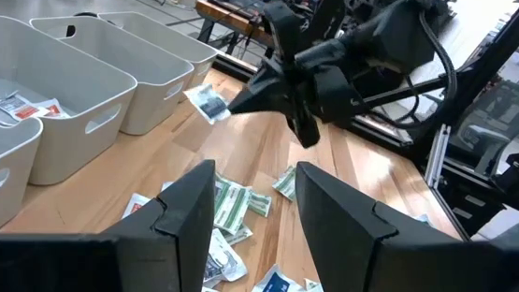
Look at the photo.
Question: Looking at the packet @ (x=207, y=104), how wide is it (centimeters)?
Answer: 5.4

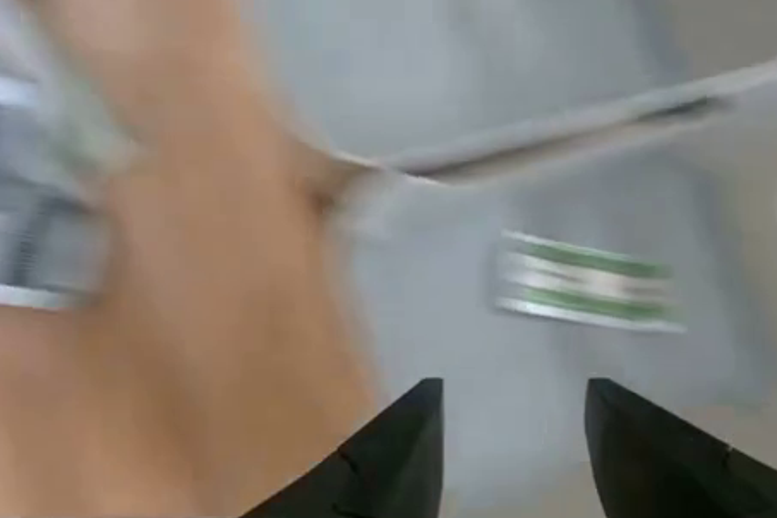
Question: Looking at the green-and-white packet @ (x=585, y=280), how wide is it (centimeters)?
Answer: 3.4

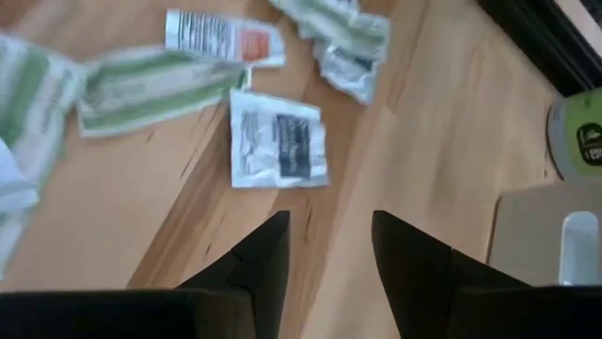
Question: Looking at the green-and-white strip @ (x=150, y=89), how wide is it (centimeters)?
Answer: 3.4

